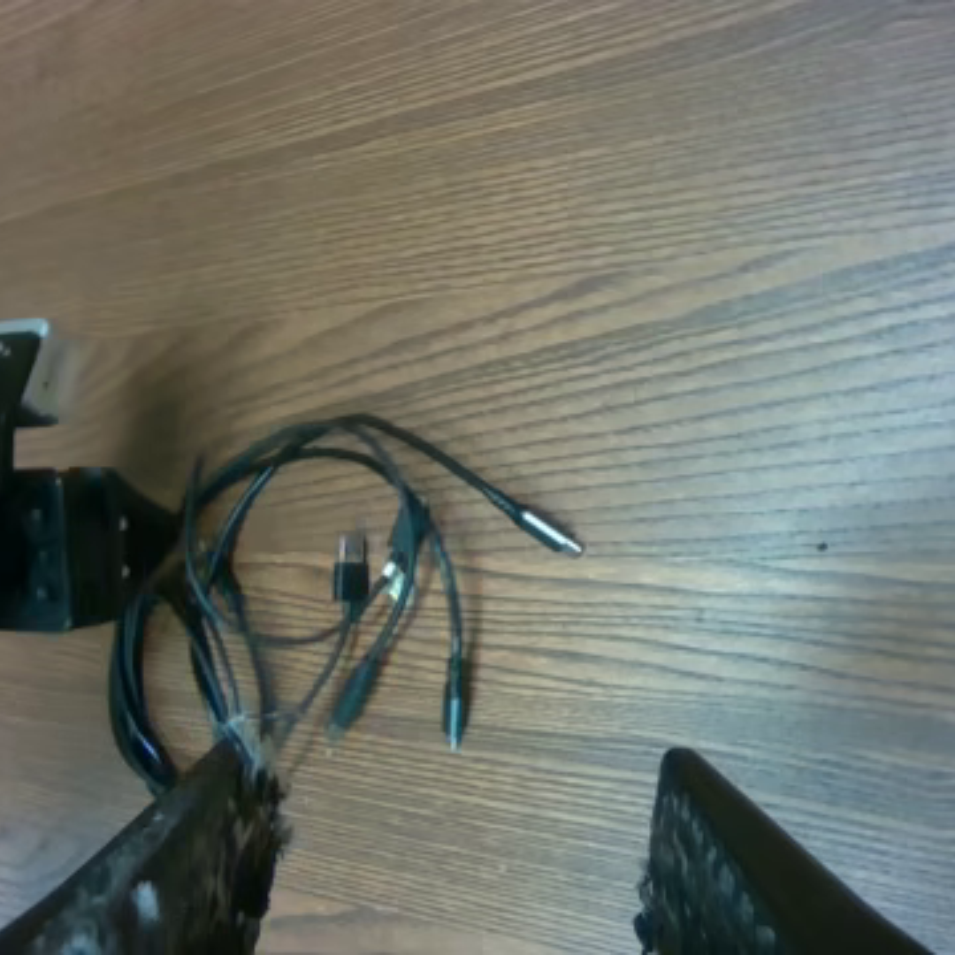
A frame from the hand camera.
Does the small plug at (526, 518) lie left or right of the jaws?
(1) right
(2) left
(1) right
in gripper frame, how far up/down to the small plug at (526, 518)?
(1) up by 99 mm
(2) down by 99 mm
(2) down by 99 mm
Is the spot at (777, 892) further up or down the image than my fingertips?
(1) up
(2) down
(2) down
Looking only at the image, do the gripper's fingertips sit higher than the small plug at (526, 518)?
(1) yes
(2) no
(2) no
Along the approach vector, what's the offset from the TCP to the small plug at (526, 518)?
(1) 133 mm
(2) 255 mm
(2) 255 mm
